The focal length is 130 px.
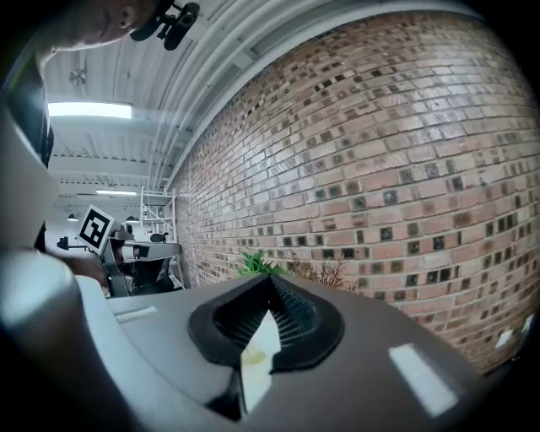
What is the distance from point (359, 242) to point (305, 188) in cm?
30.5

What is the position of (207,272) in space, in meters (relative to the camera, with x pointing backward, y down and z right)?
(-1.167, 0.614, -0.657)

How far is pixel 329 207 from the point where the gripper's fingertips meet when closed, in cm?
44.4

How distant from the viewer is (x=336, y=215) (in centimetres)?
46.1

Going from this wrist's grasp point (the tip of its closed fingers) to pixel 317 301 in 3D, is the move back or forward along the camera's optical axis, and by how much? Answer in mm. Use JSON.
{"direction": "back", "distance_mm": 43}

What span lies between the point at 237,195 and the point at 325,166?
57.1 cm

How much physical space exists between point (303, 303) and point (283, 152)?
0.648 m

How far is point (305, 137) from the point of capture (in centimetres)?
52.7

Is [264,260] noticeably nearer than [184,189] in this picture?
Yes

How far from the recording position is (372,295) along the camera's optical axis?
357 mm

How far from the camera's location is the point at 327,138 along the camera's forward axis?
465mm

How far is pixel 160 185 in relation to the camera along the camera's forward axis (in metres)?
3.057

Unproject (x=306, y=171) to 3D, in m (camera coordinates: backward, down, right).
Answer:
(-0.531, -0.183, 0.152)

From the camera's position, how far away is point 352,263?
1.370ft

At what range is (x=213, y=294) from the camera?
0.068 metres

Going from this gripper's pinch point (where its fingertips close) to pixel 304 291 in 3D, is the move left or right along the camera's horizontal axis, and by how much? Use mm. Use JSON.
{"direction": "right", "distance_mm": 29}

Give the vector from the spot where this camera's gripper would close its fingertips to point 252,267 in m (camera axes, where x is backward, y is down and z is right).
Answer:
(-0.371, 0.162, -0.068)

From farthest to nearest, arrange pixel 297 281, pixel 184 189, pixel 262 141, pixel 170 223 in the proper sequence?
pixel 170 223 > pixel 184 189 > pixel 262 141 > pixel 297 281

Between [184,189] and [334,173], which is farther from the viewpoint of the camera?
[184,189]

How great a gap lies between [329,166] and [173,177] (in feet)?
10.029

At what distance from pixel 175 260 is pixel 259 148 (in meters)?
2.435

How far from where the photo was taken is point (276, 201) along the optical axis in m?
0.635

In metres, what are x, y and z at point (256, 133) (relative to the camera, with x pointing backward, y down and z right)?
(-0.728, -0.505, -0.099)

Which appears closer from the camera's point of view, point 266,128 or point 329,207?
point 329,207

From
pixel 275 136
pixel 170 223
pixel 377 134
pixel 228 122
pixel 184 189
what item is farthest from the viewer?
pixel 170 223

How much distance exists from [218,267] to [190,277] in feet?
3.426

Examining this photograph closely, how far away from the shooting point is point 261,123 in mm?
696
